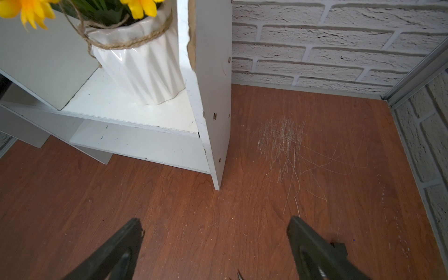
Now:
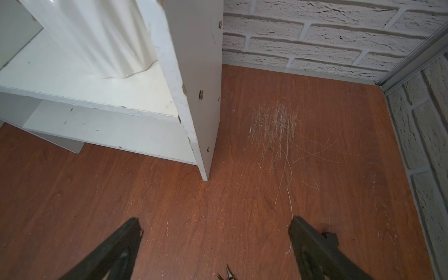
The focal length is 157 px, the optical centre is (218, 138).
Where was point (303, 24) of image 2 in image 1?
[305, 48]
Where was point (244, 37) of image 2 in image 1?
[251, 60]
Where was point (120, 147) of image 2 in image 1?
[145, 158]
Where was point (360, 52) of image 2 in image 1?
[362, 69]
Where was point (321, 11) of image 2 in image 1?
[321, 36]
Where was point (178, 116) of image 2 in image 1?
[198, 132]
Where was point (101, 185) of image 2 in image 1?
[126, 193]
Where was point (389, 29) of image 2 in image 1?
[388, 49]
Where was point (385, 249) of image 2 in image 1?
[398, 262]
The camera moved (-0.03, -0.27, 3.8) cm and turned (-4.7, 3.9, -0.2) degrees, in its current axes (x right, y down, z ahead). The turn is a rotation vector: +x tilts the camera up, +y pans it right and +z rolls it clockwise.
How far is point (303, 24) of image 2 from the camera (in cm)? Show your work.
In image 1: (305, 48)
Lens distortion: small, but non-square pixels can throw off triangulation
Depth ~ 39.6 cm
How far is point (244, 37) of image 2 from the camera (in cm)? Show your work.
In image 1: (251, 60)
Lens distortion: small, but non-square pixels can throw off triangulation
Depth ~ 45.1 cm
